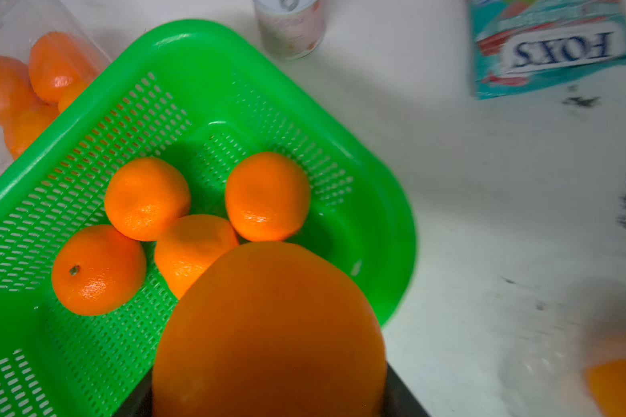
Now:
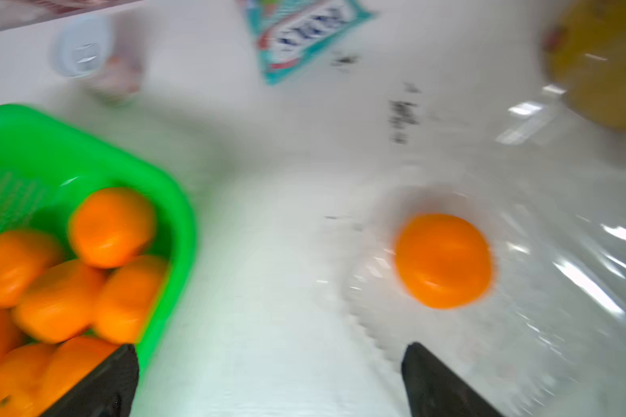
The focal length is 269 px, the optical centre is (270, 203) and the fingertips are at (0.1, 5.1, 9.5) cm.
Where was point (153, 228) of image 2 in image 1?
[305, 216]
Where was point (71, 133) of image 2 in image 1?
[275, 77]
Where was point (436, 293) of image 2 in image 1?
out of view
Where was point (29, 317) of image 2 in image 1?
[169, 266]
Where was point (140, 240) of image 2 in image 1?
[295, 227]
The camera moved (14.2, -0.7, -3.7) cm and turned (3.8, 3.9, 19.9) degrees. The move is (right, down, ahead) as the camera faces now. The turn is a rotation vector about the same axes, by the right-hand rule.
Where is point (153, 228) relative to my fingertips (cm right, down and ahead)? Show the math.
In image 1: (305, 216)
Lens distortion: small
With the camera's turn undone = (305, 216) rotated by (-3.8, -3.9, -19.9) degrees = (292, 224)
Disparity in x = 292 − 153 = 139 px
Pixels from centre = 292 − 270 = 22 px
Depth = (focal length × move right − pixels from centre × move ahead) ÷ disparity = (269 × 14.2 − 22 × (-3.7)) ÷ 139 = (3819.8 − (-81.4)) ÷ 139 = 3901.2 ÷ 139 = 28.1 cm
Right of the camera ≈ -12.2 cm
Down from the camera ≈ 2.4 cm
From the fingertips = (right, down, depth) − fingertips = (-12.2, 2.4, 28.1) − (0.1, 5.1, 9.5) = (-12.3, -2.7, 18.6) cm
Is that point where the fingertips would close? no
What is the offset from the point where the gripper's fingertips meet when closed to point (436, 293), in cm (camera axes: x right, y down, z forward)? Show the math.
In image 1: out of view, so can't triangulate
Depth by eye ≈ 21.4 cm
Right of the camera ≈ 13.2 cm
Down from the camera ≈ 6.7 cm
From the fingertips = (right, down, depth) − fingertips = (13.2, 6.7, 21.4) − (0.1, 5.1, 9.5) = (13.1, 1.6, 11.9) cm
Is that point where the fingertips would close? no
